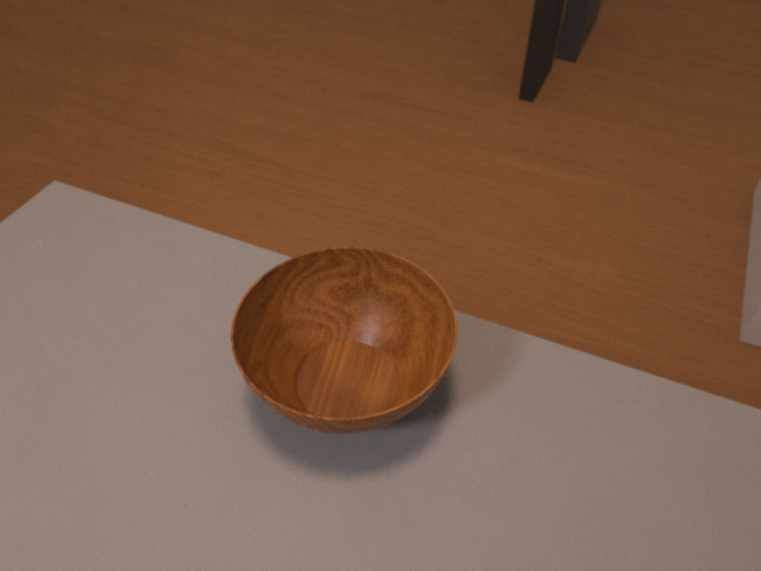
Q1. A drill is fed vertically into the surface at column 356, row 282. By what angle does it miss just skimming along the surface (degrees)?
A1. 27

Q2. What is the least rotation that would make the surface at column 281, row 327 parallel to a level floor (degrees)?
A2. 56

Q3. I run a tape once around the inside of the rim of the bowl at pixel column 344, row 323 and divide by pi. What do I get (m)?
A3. 0.10

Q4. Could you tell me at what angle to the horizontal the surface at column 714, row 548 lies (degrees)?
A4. 0

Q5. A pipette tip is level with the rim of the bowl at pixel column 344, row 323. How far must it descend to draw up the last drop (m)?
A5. 0.05

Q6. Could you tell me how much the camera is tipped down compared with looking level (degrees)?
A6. 46

